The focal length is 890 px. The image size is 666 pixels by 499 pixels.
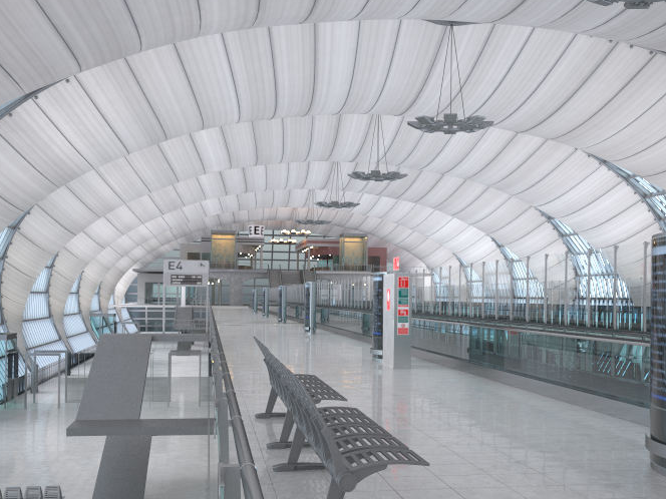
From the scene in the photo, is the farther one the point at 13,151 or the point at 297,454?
the point at 13,151

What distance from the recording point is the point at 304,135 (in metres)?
63.2

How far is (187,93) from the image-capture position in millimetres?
44138

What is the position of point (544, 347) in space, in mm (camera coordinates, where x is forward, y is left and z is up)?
(12565, -3025, -1400)

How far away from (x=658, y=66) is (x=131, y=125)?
26431 mm

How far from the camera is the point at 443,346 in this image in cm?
1800

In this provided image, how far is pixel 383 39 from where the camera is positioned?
141 feet

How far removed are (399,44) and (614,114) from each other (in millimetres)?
12986

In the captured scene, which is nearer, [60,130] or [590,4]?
[590,4]

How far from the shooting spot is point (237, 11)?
30174mm

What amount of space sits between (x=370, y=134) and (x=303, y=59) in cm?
2059

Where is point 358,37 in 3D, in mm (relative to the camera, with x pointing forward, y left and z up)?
(42534, -1235, 10036)

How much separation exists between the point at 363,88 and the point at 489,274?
28211 mm

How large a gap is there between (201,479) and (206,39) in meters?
20.5

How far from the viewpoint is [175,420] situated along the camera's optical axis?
80.3 ft

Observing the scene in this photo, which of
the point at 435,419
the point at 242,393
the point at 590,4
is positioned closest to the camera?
the point at 435,419

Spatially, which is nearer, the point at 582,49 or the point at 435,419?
the point at 435,419

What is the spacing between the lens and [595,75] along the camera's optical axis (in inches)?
1774

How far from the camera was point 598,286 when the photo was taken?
1432 centimetres

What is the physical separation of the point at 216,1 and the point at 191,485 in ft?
51.9

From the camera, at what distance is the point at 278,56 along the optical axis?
43.0 meters

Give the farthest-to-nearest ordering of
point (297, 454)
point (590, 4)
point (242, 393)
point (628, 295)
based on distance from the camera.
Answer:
point (590, 4), point (628, 295), point (242, 393), point (297, 454)

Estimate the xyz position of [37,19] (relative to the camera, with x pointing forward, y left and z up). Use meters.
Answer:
(26.39, 8.49, 6.62)
